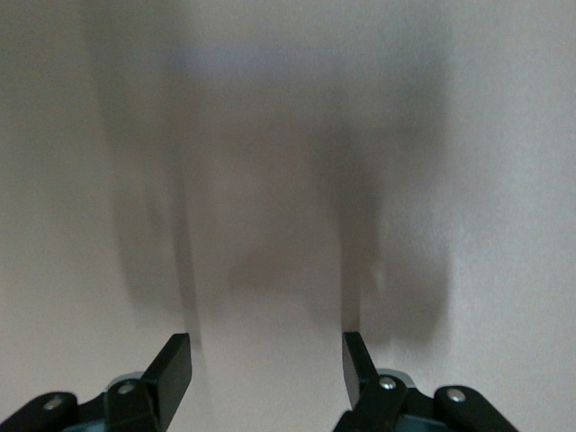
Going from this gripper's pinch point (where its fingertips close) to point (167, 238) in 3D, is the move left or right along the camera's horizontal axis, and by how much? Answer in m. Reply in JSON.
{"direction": "left", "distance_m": 0.041}

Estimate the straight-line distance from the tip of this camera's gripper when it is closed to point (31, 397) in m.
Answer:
0.131

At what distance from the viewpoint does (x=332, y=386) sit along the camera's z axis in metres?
0.145

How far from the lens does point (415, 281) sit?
13.0 centimetres

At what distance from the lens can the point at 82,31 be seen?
14.0 centimetres

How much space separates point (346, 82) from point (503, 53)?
5.1 centimetres

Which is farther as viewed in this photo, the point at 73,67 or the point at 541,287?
the point at 73,67

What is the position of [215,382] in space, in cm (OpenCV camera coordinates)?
(-3.4, 7.4, 15.5)

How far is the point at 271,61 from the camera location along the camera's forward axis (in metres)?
0.127

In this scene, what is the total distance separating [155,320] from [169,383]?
36 millimetres

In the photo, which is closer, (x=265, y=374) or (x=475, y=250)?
(x=475, y=250)

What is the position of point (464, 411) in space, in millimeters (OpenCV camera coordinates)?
(48, 54, 95)

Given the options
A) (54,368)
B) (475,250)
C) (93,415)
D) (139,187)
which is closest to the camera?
(93,415)

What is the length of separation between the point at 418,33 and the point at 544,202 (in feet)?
0.235

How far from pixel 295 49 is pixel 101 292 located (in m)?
0.134

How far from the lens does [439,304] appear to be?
0.130 meters

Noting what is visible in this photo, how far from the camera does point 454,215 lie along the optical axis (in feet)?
0.407

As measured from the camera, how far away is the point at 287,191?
0.440 ft

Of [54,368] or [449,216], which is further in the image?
[54,368]

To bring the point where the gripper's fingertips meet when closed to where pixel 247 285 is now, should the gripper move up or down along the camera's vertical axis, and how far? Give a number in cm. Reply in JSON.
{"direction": "up", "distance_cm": 3.2}

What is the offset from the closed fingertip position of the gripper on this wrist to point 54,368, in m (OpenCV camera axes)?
(-0.107, 0.016, 0.009)

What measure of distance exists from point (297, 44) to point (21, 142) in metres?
0.129

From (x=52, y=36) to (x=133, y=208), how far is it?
0.254 ft

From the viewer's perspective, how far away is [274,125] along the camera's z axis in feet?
0.429

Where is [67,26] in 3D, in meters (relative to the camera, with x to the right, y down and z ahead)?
(-0.090, -0.078, 0.140)

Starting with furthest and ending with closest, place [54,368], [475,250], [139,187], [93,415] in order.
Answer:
[54,368]
[139,187]
[475,250]
[93,415]

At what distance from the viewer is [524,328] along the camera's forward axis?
0.125 metres
